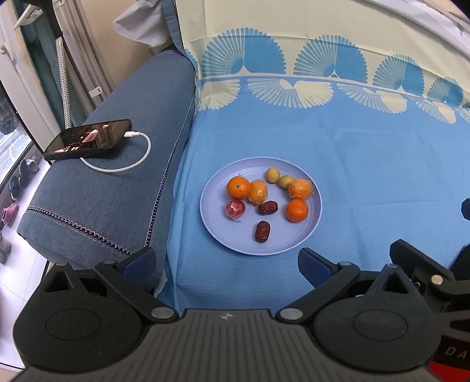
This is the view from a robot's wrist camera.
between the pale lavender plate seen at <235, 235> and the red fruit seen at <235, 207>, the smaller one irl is the red fruit.
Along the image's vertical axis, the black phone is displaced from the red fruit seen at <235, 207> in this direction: up.
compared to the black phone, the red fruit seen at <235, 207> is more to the right in this shot.
